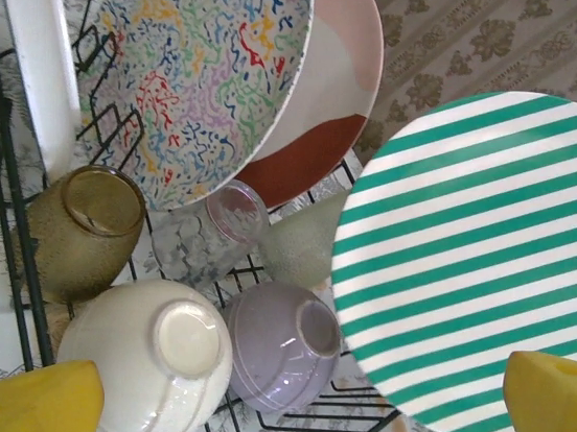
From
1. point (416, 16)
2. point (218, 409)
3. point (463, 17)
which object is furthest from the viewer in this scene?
point (416, 16)

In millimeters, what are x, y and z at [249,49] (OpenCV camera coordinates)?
(-27, -116, 286)

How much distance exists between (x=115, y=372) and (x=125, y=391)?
1.3 centimetres

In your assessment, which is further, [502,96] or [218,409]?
[218,409]

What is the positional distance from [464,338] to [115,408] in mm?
230

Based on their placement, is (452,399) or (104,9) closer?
(452,399)

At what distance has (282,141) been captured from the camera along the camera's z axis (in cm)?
36.3

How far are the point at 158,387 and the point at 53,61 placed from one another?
18.9 centimetres

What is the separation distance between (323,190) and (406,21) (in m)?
0.38

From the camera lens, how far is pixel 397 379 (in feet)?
0.94

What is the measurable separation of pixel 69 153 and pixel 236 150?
0.337ft

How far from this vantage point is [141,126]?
1.041 feet

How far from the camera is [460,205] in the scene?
0.28 meters

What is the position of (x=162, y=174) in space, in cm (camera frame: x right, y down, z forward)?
(-9.9, -3.2, 32.2)

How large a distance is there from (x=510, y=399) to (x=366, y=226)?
0.20 m

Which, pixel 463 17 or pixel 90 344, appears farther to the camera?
pixel 463 17

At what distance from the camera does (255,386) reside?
0.31 m

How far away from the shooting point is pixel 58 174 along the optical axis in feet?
0.80

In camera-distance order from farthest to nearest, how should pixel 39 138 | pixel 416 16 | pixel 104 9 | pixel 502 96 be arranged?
1. pixel 416 16
2. pixel 104 9
3. pixel 502 96
4. pixel 39 138

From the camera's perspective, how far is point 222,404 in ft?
1.11

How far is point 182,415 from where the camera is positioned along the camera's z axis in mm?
238

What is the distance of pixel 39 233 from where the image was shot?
0.23 metres

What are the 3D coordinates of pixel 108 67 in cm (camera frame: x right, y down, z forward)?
(-16.5, -13.6, 37.4)
